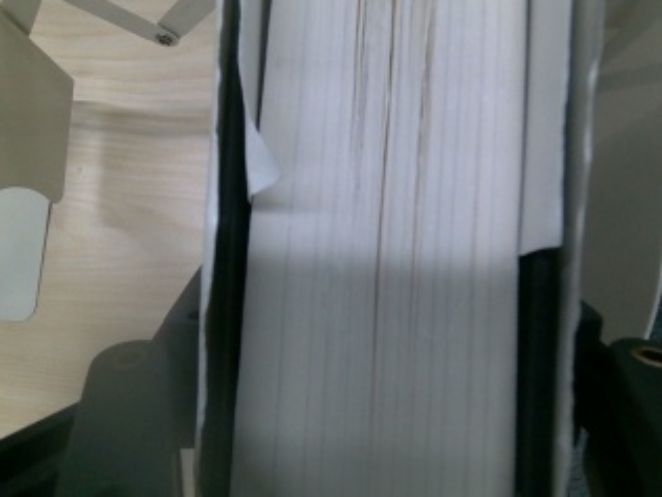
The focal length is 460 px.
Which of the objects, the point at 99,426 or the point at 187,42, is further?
the point at 187,42

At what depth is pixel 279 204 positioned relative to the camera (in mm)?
72

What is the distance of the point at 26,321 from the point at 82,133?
11.8 centimetres

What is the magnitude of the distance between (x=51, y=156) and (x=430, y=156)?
241 millimetres

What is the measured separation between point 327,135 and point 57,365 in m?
0.259

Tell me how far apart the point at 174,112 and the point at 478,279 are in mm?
255

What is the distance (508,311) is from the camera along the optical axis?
68mm

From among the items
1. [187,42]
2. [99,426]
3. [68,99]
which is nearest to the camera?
[99,426]

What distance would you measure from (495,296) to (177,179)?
9.45 inches

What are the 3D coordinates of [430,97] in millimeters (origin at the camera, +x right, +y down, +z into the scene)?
(16, -24, 72)

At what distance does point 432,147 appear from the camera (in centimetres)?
7.1

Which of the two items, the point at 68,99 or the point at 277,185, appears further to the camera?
the point at 68,99

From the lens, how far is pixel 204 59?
0.924 feet

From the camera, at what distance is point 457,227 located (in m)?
0.070

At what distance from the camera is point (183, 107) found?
10.93 inches

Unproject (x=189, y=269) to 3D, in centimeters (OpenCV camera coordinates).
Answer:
(-8.3, 1.2, 26.5)

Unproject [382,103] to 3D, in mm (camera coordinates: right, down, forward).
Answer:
(8, -23, 73)

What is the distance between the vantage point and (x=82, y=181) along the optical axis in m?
0.273

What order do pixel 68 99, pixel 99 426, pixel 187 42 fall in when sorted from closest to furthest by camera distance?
pixel 99 426, pixel 68 99, pixel 187 42

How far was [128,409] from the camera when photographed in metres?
0.060

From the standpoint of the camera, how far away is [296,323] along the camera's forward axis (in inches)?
2.75

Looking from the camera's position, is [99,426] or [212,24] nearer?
[99,426]
